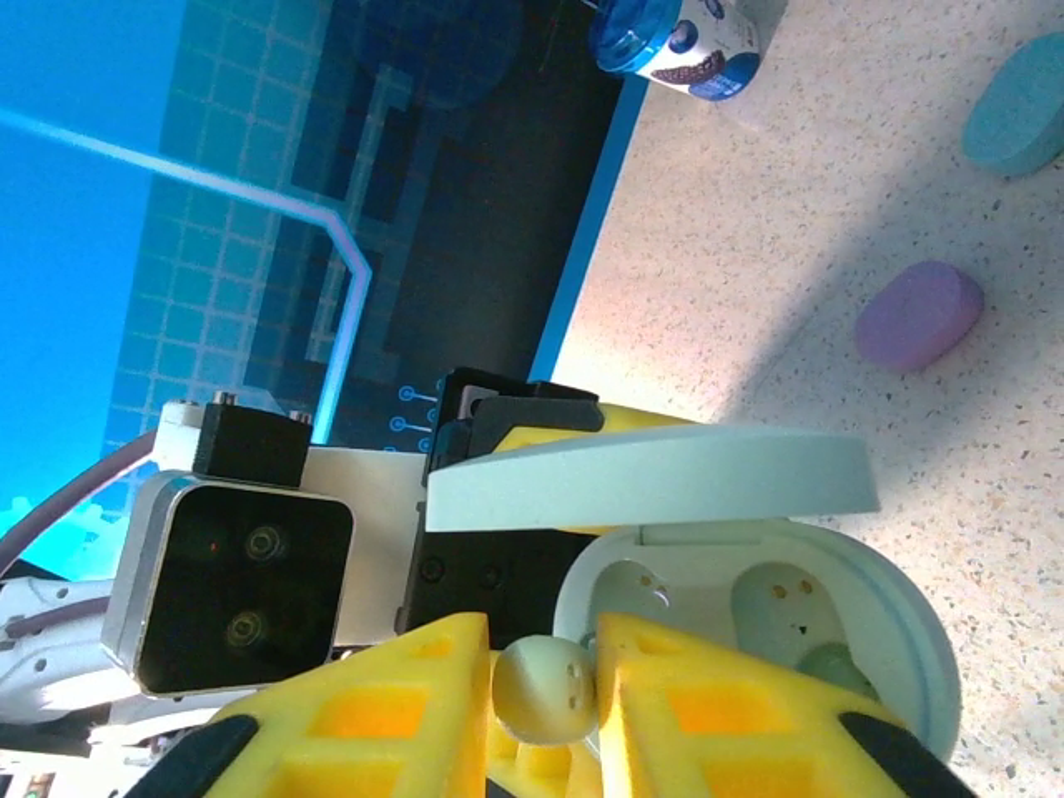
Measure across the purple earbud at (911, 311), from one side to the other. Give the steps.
Physical span ≈ 4.4 cm
Opposite edges: (885, 286), (949, 349)
Apparent span = √((949 - 885)² + (349 - 286)²) = 90 px
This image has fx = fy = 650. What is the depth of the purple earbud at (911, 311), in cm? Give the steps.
Distance from the camera = focal length × physical span / apparent span = 650 × 4.4 / 90 = 31.8 cm
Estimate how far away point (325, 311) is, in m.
0.664
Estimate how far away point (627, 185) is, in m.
0.639
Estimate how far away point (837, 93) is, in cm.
42.3
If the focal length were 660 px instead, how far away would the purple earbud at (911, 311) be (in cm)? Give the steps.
Distance from the camera = focal length × physical span / apparent span = 660 × 4.4 / 90 = 32.3 cm
